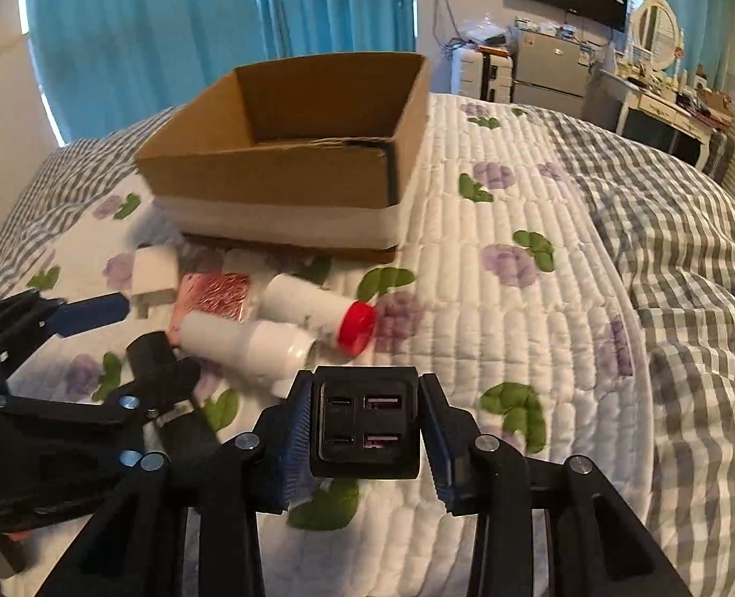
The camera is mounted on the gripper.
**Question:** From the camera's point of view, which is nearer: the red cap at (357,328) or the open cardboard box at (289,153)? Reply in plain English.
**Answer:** Of the red cap at (357,328) and the open cardboard box at (289,153), the lower depth value goes to the open cardboard box.

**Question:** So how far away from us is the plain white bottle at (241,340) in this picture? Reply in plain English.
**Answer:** The plain white bottle at (241,340) appears at a camera distance of 19.2 cm.

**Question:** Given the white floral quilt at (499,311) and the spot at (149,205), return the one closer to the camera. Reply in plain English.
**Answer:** For the white floral quilt at (499,311) versus the spot at (149,205), closer to the camera is the white floral quilt at (499,311).

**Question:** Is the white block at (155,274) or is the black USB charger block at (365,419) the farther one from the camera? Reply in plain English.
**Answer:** As for the white block at (155,274) and the black USB charger block at (365,419), the farther away is the white block.

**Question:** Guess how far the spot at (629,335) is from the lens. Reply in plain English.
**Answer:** The estimated depth of the spot at (629,335) from the camera is 14.8 cm.

